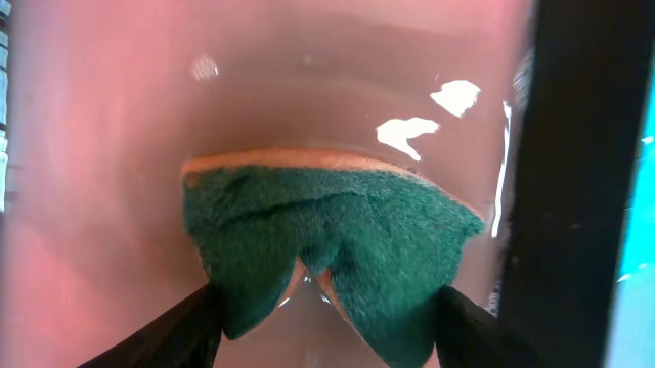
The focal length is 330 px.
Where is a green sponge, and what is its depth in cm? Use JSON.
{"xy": [372, 225], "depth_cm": 8.6}
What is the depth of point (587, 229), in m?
0.088
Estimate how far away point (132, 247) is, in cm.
11.0
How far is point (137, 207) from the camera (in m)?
0.109
